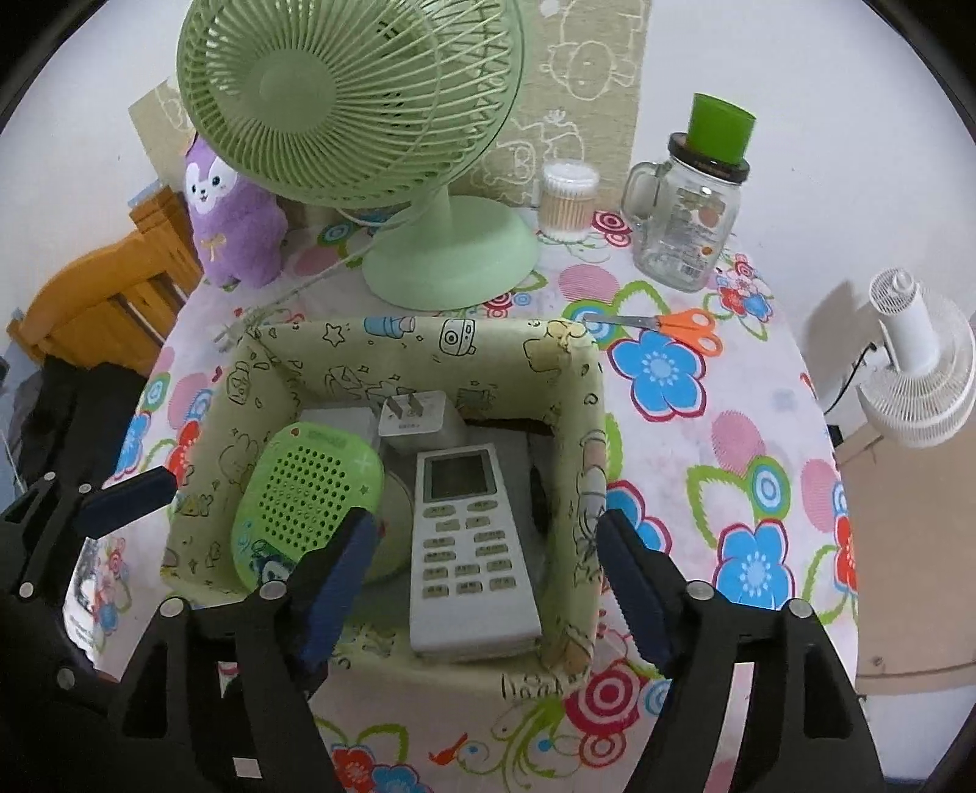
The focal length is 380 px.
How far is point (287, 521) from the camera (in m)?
0.150
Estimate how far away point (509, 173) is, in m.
0.356
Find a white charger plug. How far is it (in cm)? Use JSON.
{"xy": [421, 421], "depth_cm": 20.0}
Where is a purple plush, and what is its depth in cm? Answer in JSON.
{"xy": [235, 220], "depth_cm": 28.5}
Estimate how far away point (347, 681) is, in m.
0.180
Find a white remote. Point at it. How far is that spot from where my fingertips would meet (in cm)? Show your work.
Where the fingertips would meet: at (488, 520), depth ~ 12.9 cm
White remote: at (470, 537), depth ~ 14.7 cm
Ahead = object depth - fingertip depth = 14.7 - 12.9 = 1.8 cm
Right of the fingertips ~ -0.7 cm
Down from the fingertips ~ 1.2 cm
Distance = sqrt(ahead**2 + right**2 + down**2) = sqrt(1.8**2 + (-0.7)**2 + 1.2**2) = 2.3 cm
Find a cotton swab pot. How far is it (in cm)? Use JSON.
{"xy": [568, 202], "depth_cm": 30.8}
